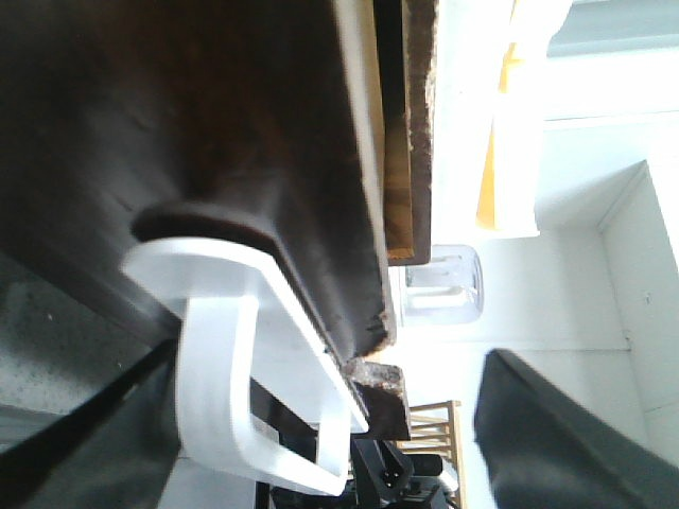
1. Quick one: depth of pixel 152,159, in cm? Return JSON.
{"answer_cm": 8.0}
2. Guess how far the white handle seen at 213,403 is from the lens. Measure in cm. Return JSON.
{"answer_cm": 10.7}
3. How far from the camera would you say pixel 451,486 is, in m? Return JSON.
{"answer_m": 0.436}
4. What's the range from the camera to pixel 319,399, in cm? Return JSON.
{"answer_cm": 19.7}
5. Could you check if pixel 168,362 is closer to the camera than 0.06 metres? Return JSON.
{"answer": false}
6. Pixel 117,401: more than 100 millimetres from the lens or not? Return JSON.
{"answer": false}
